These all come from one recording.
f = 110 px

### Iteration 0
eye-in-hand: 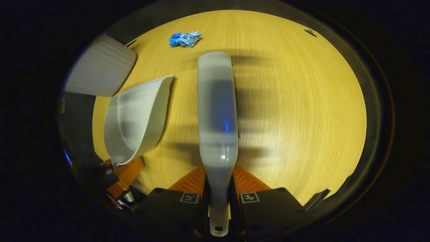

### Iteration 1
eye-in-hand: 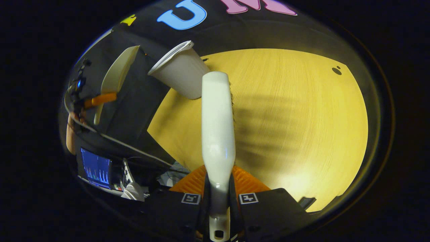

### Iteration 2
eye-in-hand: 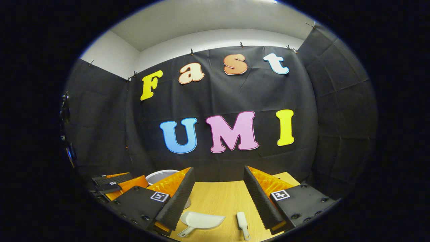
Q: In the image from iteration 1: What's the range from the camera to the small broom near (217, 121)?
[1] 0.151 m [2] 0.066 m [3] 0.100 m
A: 3
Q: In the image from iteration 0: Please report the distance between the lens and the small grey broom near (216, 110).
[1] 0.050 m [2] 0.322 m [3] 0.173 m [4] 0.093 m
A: 4
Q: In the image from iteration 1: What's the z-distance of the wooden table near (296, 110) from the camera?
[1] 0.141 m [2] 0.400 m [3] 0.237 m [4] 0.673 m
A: 3
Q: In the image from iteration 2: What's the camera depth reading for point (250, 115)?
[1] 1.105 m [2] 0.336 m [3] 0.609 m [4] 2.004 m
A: 3
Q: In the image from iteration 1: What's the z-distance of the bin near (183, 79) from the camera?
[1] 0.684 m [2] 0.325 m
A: 2
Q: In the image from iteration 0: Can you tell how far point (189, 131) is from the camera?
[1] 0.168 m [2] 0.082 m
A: 1
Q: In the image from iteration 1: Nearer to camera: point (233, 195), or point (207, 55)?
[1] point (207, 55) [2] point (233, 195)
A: 2
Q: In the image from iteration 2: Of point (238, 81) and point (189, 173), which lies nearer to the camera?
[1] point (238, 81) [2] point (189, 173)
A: 2
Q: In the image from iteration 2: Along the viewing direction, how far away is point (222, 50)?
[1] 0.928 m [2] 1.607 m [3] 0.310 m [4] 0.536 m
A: 4
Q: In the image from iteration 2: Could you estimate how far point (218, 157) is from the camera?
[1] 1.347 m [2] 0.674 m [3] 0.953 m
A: 2
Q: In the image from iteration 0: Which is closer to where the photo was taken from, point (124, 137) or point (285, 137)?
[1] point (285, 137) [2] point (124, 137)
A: 1
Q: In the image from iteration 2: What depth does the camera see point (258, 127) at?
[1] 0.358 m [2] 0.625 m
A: 2
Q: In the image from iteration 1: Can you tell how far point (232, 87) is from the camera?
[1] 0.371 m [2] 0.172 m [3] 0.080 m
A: 1
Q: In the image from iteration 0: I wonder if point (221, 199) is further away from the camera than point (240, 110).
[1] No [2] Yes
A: 1
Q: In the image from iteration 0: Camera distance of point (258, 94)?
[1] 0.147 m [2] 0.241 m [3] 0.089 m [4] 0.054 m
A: 1
